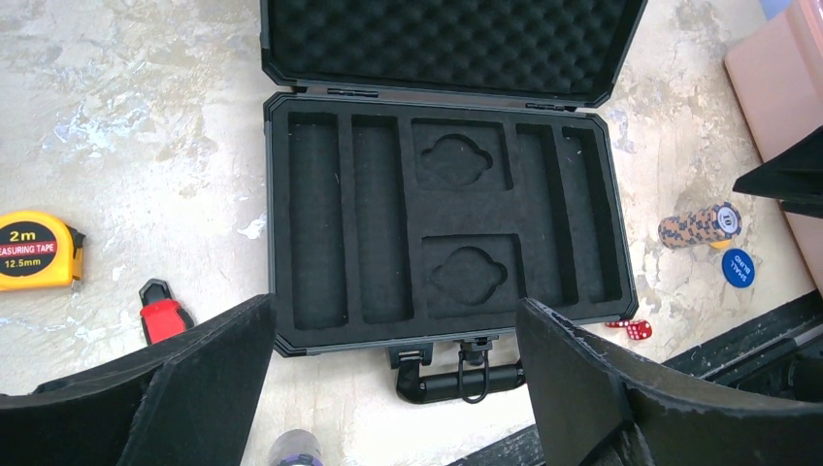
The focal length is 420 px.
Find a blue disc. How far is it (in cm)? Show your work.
Pixel: (739, 266)
Edge pixels: (738, 249), (738, 286)
Size in pixels = 286 - 249 = 37 px
Physical size ≈ 4.7 cm
Depth = focal length · physical size / size in pixels = 420 · 4.7 / 37 = 53.4 cm
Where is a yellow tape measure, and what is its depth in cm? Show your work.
Pixel: (41, 243)
Edge pixels: (42, 213), (42, 286)
Size in pixels = 286 - 213 = 73 px
Physical size ≈ 5.4 cm
Depth = focal length · physical size / size in pixels = 420 · 5.4 / 73 = 31.1 cm
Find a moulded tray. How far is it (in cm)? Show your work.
Pixel: (444, 206)
Edge pixels: (437, 105), (456, 334)
Size in pixels = √((456 - 437)² + (334 - 105)²) = 230 px
Physical size ≈ 20.0 cm
Depth = focal length · physical size / size in pixels = 420 · 20.0 / 230 = 36.5 cm
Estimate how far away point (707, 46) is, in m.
0.580
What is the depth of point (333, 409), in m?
0.353
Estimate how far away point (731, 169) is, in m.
0.545
